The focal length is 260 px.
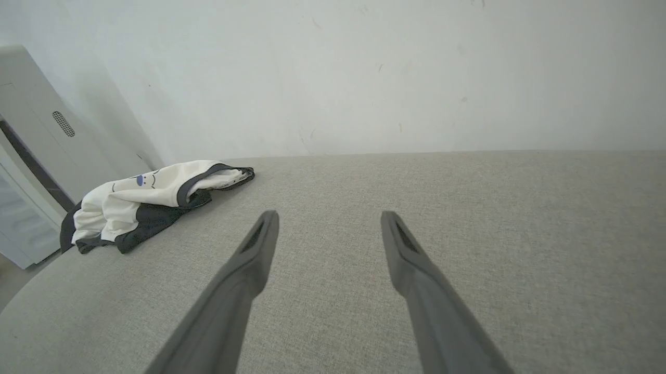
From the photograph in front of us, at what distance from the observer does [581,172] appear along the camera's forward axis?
27.6 cm

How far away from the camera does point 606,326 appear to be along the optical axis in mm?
146

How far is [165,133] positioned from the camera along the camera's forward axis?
3.107ft

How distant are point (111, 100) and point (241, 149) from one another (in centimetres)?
64.2

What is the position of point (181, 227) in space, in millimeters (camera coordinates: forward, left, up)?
(364, 212, -60)

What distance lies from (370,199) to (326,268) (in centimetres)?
11.1

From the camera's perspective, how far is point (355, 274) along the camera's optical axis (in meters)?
0.222

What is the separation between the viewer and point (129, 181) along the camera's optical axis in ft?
1.256

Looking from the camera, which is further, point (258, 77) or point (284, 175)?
point (258, 77)

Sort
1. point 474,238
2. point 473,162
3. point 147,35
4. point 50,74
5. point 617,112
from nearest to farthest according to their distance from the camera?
point 474,238 < point 473,162 < point 617,112 < point 147,35 < point 50,74

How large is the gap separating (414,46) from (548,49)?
208 millimetres

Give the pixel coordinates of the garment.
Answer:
(151, 200)

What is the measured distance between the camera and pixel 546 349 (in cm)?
14.6

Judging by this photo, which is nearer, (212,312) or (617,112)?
(212,312)

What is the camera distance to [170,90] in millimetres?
805

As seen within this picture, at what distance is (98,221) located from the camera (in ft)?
1.329

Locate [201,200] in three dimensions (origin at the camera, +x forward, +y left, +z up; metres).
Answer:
(0.393, 0.199, -0.023)

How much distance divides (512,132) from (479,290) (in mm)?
410
